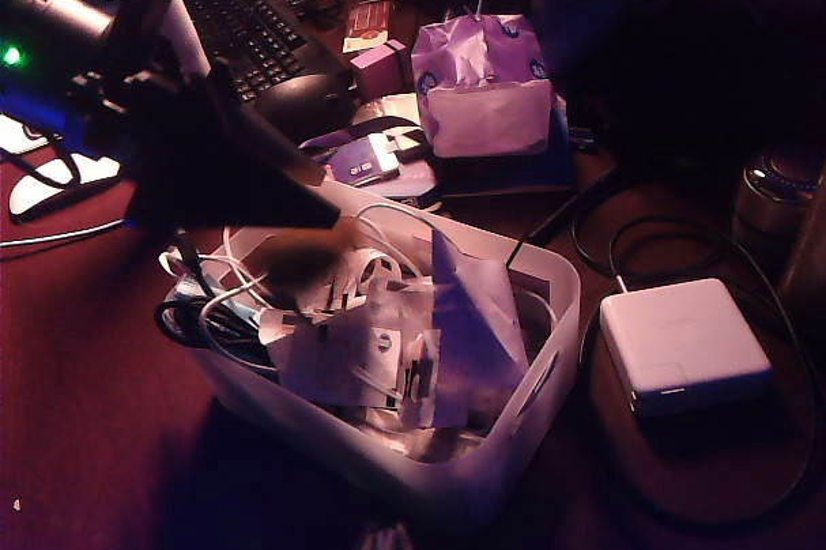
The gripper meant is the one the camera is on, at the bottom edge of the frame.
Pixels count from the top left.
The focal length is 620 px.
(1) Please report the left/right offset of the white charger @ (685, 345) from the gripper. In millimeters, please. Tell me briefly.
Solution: Approximately 148 millimeters to the right.
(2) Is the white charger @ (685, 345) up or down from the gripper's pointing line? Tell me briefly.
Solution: It's down.
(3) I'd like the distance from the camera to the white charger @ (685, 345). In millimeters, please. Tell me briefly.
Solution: Its depth is about 371 millimeters.
